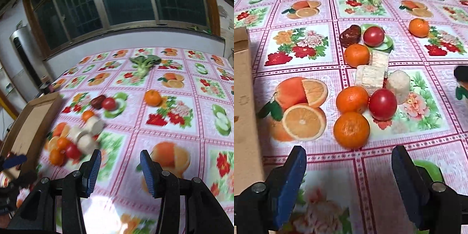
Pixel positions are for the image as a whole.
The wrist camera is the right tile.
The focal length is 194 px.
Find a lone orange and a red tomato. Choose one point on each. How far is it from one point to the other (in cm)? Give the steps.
Lone orange: pixel (419, 28), depth ≈ 29.2 cm
Red tomato: pixel (382, 104), depth ≈ 18.6 cm
Offset in the image plane ≈ 15.0 cm
Depth offset = 29.2 - 18.6 = 10.6 cm
Distance = sqrt(offset in the image plane^2 + depth offset^2) = sqrt(15.0^2 + 10.6^2) = 18.4 cm
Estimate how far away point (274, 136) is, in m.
0.187
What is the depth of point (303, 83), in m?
0.233
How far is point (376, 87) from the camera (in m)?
0.202
